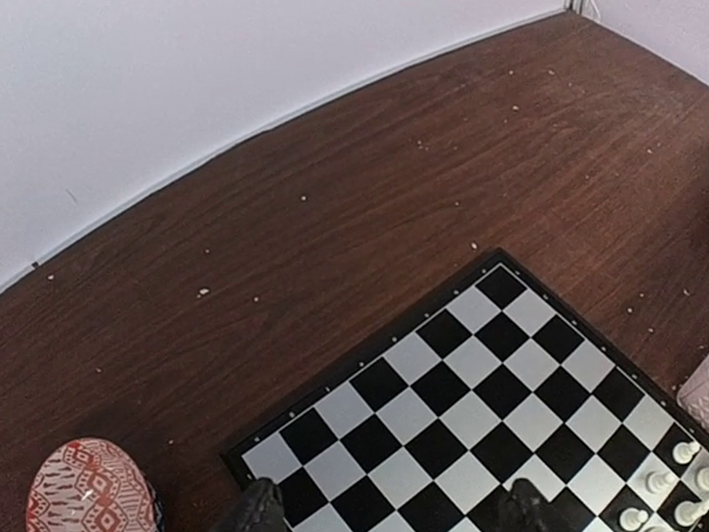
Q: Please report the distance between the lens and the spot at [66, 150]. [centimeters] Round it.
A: 44 cm
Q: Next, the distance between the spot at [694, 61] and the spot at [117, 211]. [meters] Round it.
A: 0.90 m
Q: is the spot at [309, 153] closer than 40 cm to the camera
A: No
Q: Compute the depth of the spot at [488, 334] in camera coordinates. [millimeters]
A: 338 mm
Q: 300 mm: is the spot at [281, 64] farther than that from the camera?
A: Yes
